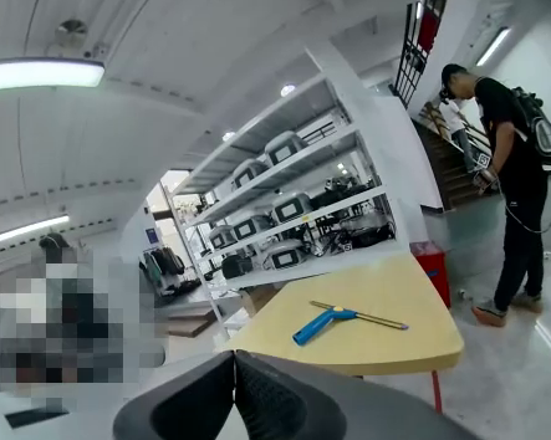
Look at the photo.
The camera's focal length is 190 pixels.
Which sits in front relative to the camera, the surface at column 173, row 331 or the surface at column 239, row 189?
(A) the surface at column 239, row 189
(B) the surface at column 173, row 331
=> (A)
Which is the more faraway one, the surface at column 311, row 300 or the surface at column 200, row 103?
(A) the surface at column 200, row 103
(B) the surface at column 311, row 300
=> (A)
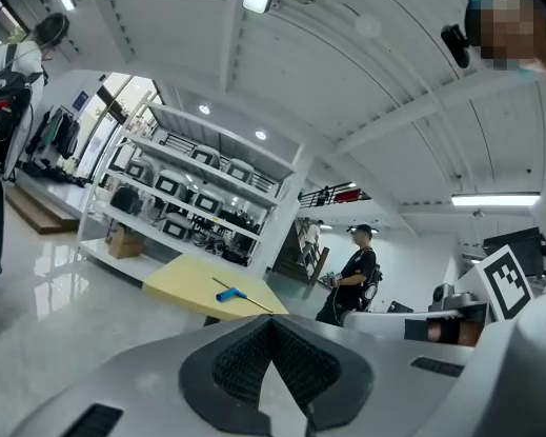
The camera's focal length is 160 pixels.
Which sits in front relative to the camera, the surface at column 128, row 258 or the surface at column 280, row 95?
(A) the surface at column 280, row 95
(B) the surface at column 128, row 258
=> (B)
Which is the more faraway one, the surface at column 332, row 139 or the surface at column 234, row 166?
(A) the surface at column 234, row 166
(B) the surface at column 332, row 139
=> (B)
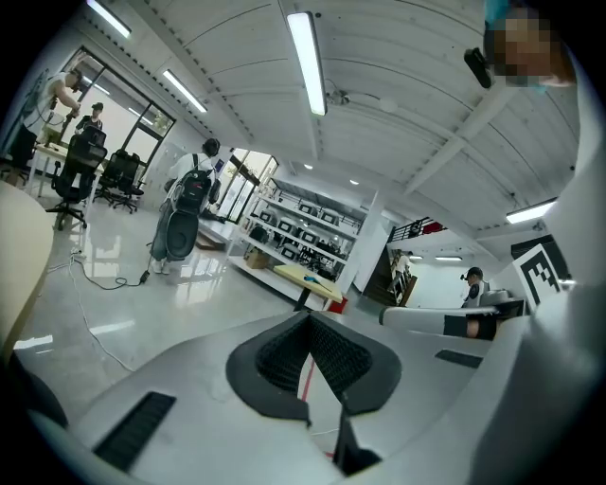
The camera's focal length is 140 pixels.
Which sits in front relative to the camera, the surface at column 325, row 223 or the surface at column 238, row 179?
(A) the surface at column 325, row 223
(B) the surface at column 238, row 179
=> (A)
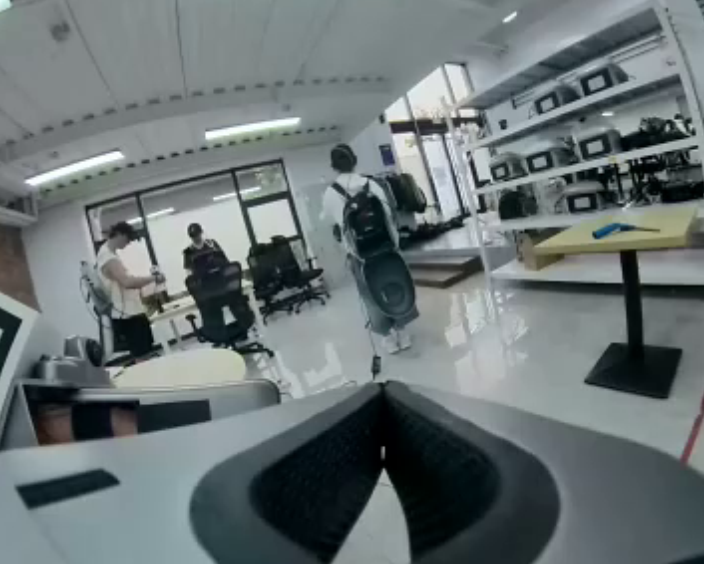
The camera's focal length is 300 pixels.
Which sits in front relative to the camera, the surface at column 587, row 108 or the surface at column 593, row 349?
(A) the surface at column 593, row 349
(B) the surface at column 587, row 108
=> (A)
